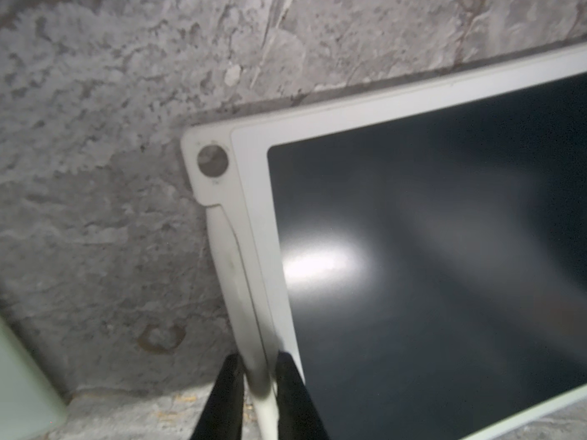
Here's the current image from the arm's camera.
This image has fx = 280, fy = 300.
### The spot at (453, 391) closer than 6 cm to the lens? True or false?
false

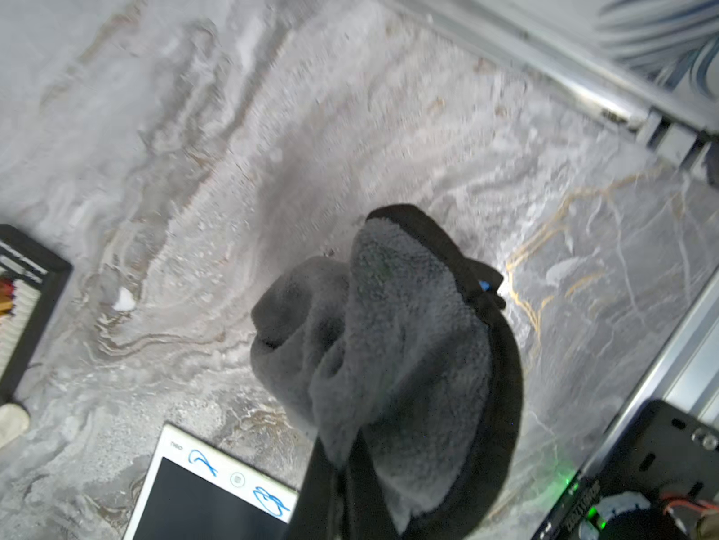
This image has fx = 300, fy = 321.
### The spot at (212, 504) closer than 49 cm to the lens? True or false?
true

